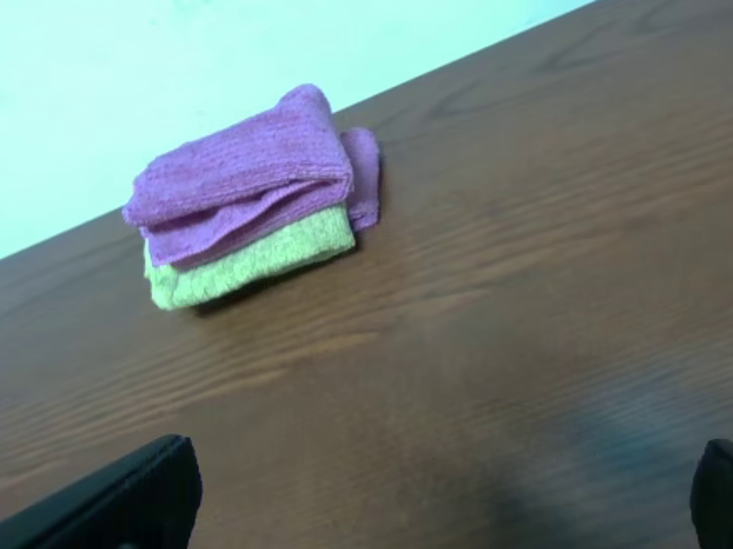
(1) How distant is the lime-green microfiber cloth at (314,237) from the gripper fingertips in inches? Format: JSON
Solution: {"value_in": 11.8}
